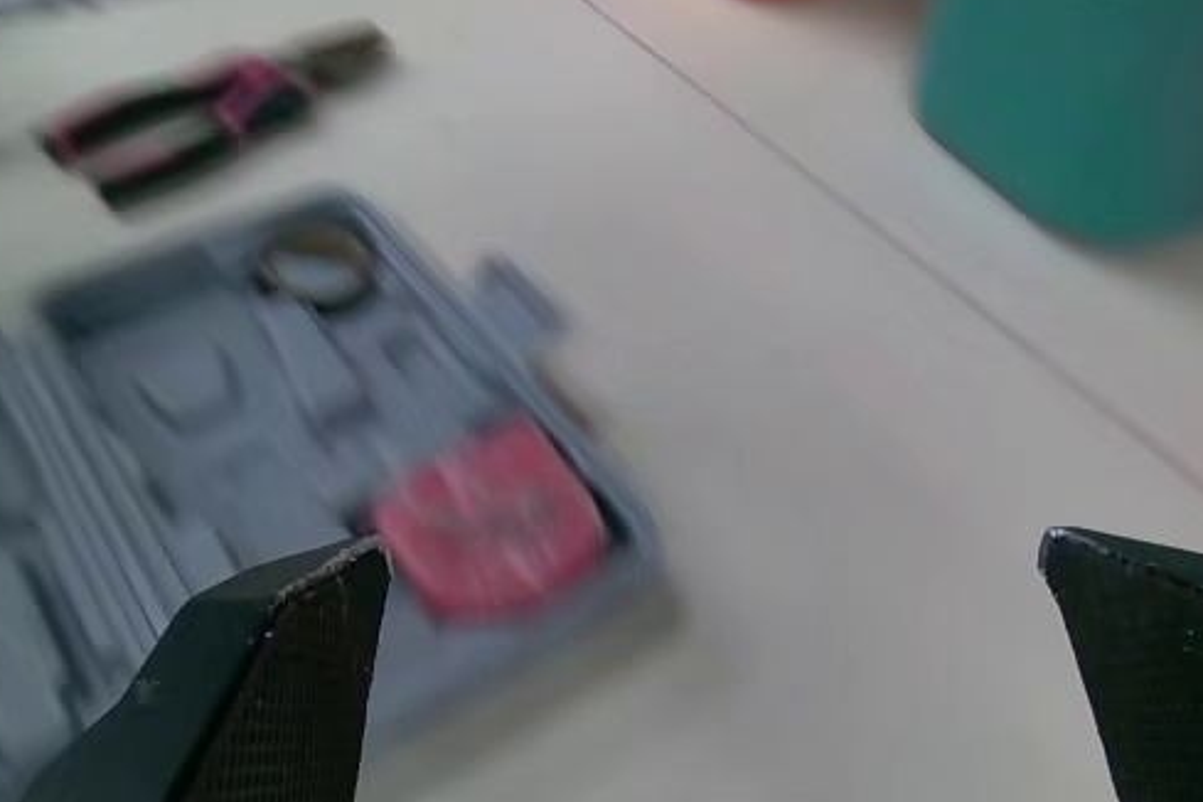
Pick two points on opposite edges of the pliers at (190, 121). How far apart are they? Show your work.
Actual size ≈ 15.1 cm
Edge pixels: (64, 169), (386, 48)
Size in the image = sqrt((386 - 64)^2 + (169 - 48)^2) = 344 px
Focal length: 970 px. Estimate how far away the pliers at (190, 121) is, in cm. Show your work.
Depth = focal length * actual size / size in the image = 970 * 15.1 / 344 = 42.6 cm
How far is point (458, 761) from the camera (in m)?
0.245
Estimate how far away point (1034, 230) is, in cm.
42.3
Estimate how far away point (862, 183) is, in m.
0.435
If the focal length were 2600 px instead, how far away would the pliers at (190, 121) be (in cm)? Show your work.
Depth = focal length * actual size / size in the image = 2600 * 15.1 / 344 = 114.1 cm
